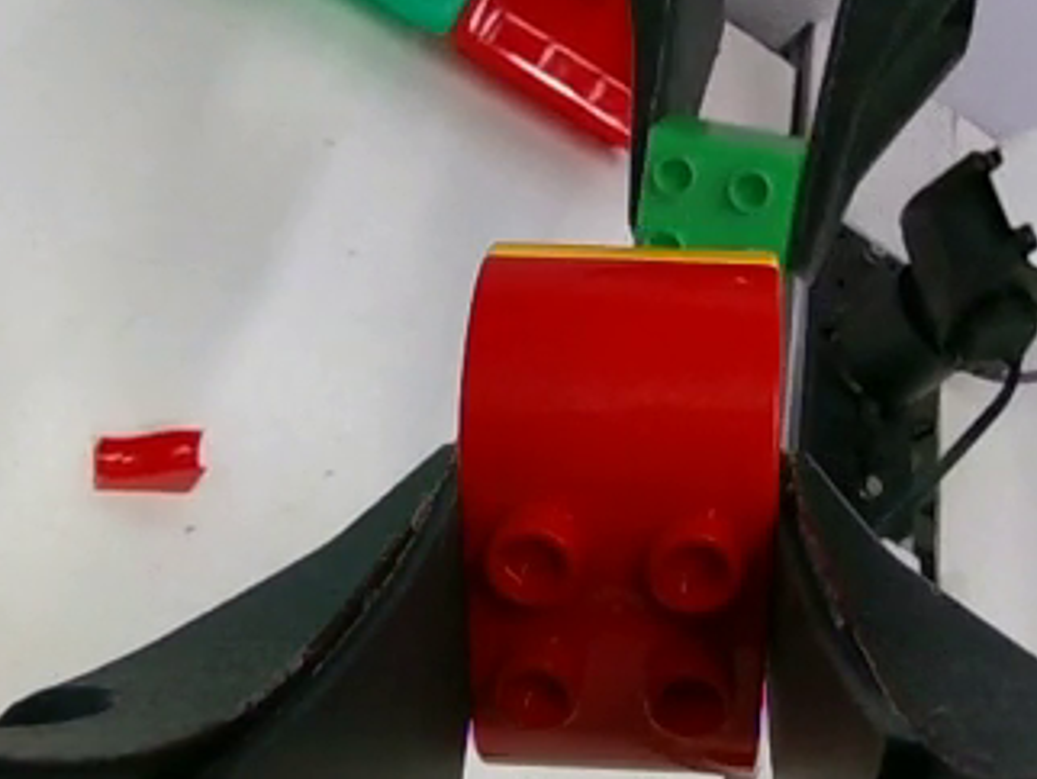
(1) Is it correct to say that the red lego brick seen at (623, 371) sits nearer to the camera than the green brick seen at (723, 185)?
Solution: yes
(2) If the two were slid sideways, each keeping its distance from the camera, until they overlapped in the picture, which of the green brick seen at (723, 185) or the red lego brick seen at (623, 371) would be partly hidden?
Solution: the green brick
